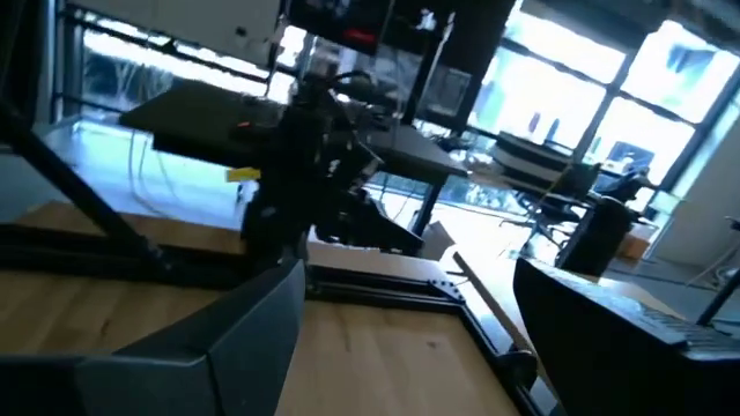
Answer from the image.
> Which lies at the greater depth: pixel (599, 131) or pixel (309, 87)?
Pixel (599, 131)
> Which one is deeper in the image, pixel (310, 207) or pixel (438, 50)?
Pixel (438, 50)
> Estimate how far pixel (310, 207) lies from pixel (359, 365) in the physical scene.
22.7 cm
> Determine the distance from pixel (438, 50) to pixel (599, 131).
315.6 cm
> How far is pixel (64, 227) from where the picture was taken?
54.3 cm
